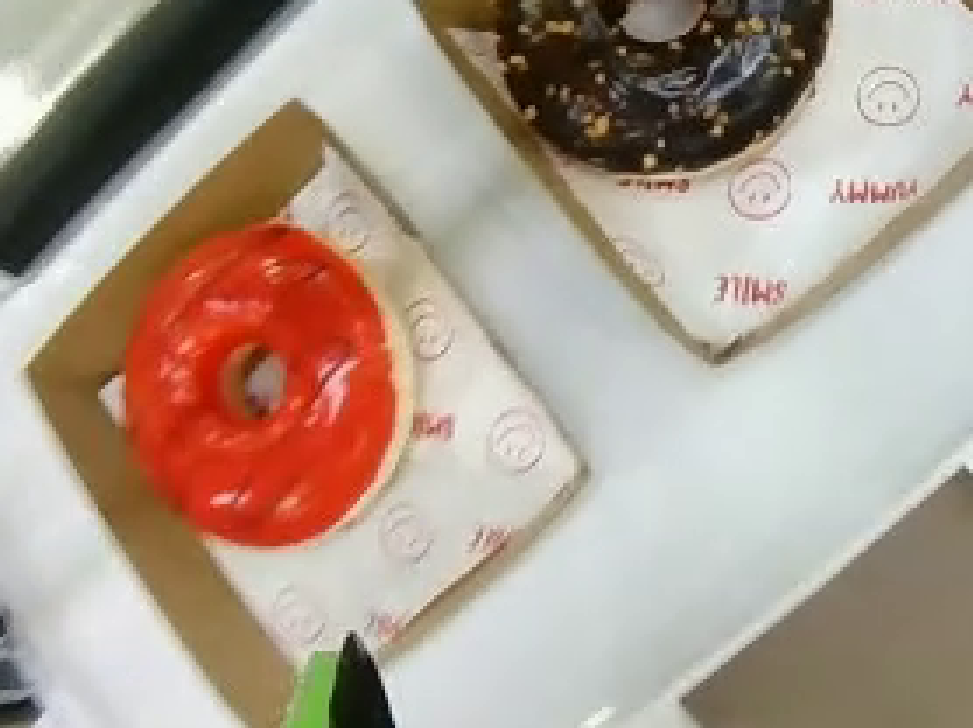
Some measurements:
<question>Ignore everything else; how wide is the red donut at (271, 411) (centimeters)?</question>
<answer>8.5 centimeters</answer>
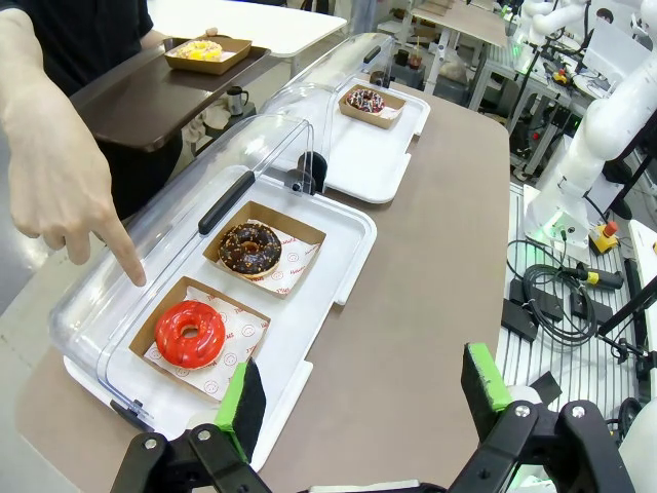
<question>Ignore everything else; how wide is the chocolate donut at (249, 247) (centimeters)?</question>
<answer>8.9 centimeters</answer>
